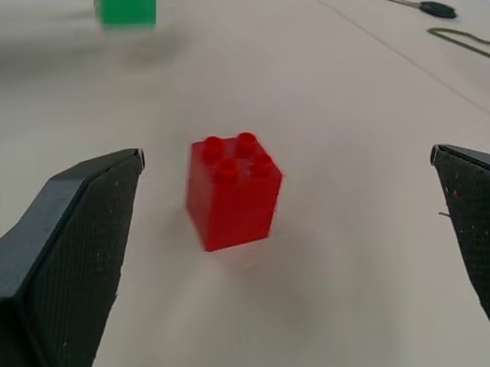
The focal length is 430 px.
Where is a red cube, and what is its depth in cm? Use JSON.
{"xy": [235, 179], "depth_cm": 16.8}
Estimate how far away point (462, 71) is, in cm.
42.6
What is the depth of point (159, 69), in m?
0.31
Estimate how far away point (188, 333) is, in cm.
14.6
